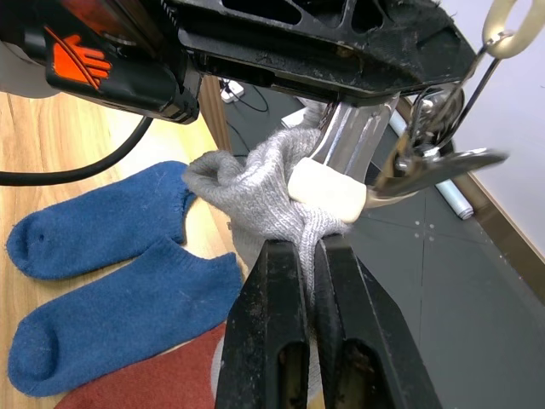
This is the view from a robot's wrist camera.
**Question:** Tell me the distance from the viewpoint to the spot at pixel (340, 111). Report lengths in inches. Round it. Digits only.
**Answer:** 4

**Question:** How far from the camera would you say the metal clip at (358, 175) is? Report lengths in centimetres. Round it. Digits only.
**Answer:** 10

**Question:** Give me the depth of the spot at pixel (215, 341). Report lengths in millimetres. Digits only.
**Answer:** 255

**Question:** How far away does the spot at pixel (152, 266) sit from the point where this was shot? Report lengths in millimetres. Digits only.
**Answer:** 282

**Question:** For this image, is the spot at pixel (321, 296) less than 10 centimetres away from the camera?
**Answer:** Yes

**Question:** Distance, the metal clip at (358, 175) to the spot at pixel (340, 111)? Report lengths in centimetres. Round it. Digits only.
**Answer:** 2

